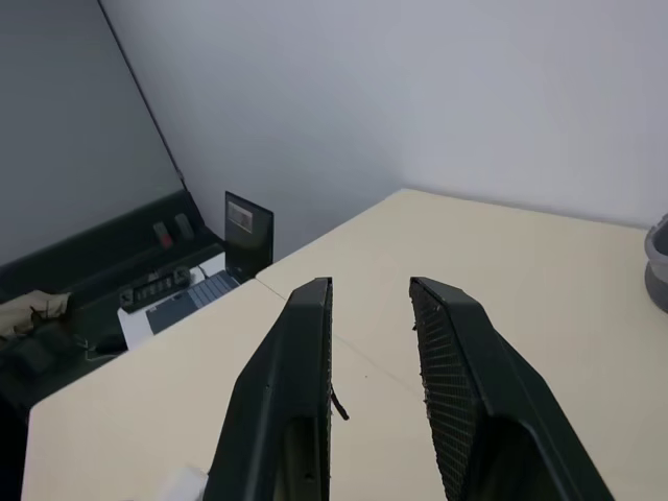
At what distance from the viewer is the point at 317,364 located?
64mm

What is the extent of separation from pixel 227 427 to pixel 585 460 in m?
0.050

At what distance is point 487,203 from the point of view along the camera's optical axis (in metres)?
0.735

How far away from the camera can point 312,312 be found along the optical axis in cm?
7.4

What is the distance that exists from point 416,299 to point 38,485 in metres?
0.568

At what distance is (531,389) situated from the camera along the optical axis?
6.2 cm

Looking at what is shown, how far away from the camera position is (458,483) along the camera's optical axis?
69 mm

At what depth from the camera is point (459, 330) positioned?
71 mm

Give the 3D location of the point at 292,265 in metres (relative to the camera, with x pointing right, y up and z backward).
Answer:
(-0.074, -0.022, -0.742)

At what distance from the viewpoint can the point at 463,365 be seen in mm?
66

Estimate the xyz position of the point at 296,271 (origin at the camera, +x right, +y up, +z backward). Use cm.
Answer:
(-6.4, -3.2, -71.8)

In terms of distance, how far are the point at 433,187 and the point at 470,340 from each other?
786 millimetres

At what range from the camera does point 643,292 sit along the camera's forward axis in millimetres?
438

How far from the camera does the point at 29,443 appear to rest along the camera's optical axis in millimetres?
529

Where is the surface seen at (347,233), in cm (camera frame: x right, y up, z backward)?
(2.6, 3.8, -78.3)
